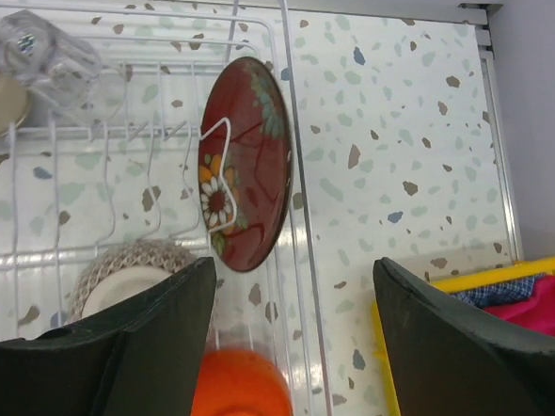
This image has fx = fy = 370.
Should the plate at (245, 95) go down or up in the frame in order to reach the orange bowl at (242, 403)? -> down
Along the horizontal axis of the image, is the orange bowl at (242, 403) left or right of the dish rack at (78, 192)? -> right
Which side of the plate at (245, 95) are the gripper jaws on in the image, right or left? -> right
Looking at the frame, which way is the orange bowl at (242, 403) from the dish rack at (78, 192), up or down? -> down
